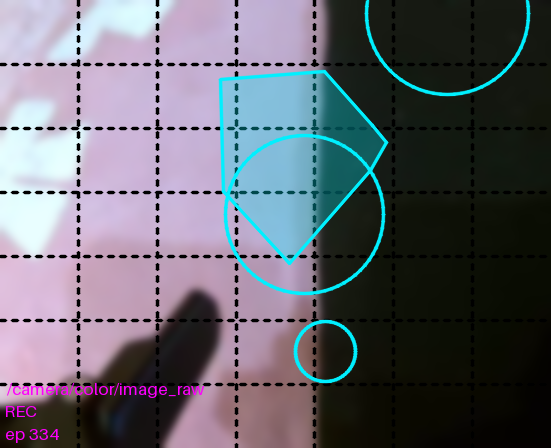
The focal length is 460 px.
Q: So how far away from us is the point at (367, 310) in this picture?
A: 12.9 centimeters.
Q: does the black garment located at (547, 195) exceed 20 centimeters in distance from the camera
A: No.
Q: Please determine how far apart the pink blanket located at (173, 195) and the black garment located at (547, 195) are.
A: 15.2 centimeters.
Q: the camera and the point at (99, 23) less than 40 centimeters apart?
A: Yes.
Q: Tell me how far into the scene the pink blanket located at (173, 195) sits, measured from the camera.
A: 20.4 centimeters.
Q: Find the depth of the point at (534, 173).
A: 12.7 centimeters.
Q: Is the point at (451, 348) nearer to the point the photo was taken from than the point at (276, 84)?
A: Yes.
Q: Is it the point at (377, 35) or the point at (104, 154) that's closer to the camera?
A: The point at (377, 35).
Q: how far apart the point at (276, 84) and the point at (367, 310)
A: 13.0 centimeters.
